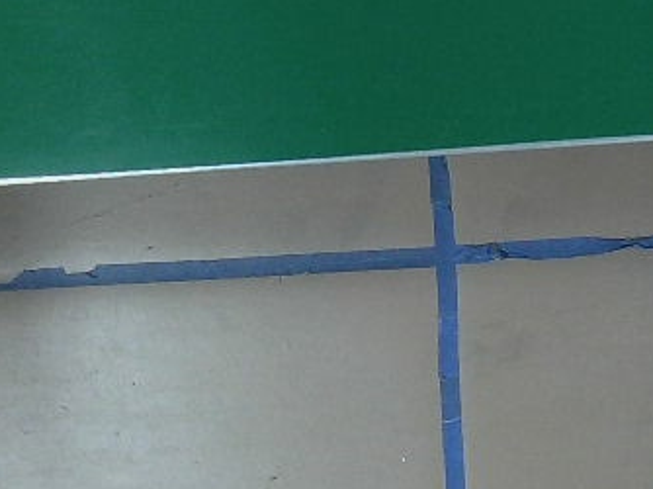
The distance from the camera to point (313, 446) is 464 millimeters.
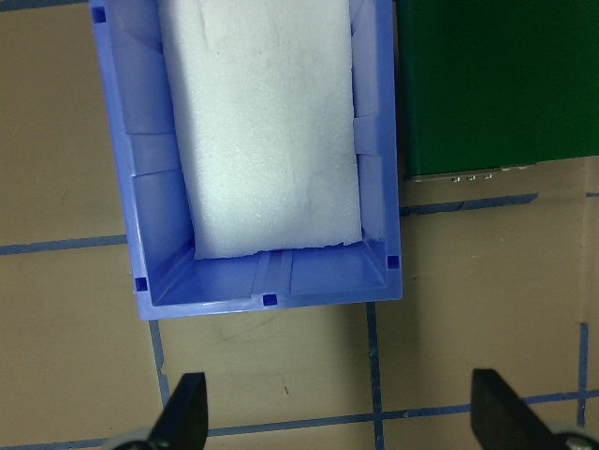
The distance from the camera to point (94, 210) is 452 millimeters.
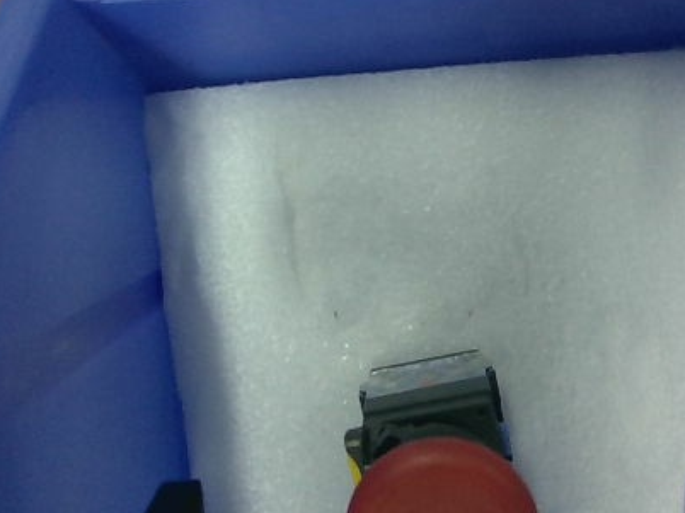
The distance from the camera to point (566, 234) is 222 millimeters.
